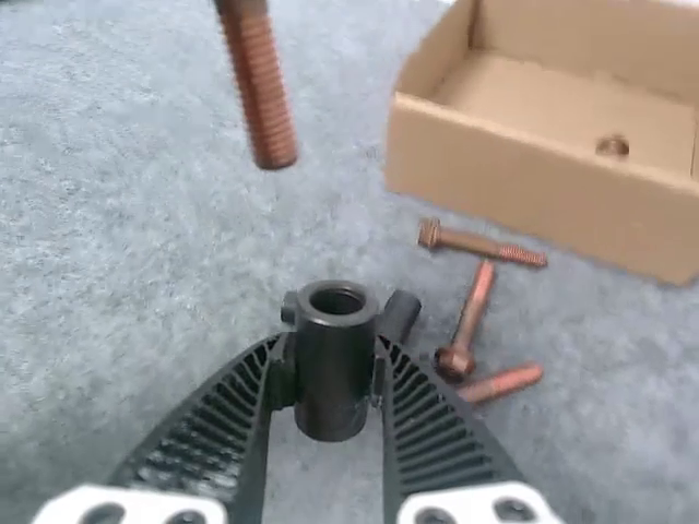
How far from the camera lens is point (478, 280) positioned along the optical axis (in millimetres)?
278

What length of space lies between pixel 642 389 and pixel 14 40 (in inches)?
21.84

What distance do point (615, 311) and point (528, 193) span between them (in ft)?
0.268

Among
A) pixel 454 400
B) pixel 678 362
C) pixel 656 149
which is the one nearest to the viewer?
pixel 454 400

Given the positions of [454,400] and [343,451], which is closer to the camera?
[454,400]

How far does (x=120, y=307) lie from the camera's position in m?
0.275

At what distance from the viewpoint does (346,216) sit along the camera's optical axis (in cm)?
31.5

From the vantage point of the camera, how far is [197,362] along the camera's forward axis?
10.09 inches

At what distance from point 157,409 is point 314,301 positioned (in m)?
0.158

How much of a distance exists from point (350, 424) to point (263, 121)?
78 mm

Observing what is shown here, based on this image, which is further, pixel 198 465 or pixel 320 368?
pixel 320 368

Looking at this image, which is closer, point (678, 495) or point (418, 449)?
point (418, 449)

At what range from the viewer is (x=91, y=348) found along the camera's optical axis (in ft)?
0.851

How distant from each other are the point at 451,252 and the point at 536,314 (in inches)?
2.37

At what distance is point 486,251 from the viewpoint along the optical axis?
290 mm

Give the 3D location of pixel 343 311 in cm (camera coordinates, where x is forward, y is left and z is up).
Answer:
(12.8, 0.4, -1.3)

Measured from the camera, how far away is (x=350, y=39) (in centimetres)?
43.4

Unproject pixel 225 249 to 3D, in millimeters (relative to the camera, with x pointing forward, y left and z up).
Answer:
(299, 82, 8)

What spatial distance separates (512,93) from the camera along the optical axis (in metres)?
0.385

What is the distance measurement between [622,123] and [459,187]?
16.0cm

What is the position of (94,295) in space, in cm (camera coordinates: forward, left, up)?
(27.9, 15.0, -1.9)

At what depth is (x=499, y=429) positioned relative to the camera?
23.8cm

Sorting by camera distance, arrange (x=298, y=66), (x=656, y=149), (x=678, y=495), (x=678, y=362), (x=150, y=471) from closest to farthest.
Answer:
(x=150, y=471), (x=678, y=495), (x=678, y=362), (x=656, y=149), (x=298, y=66)
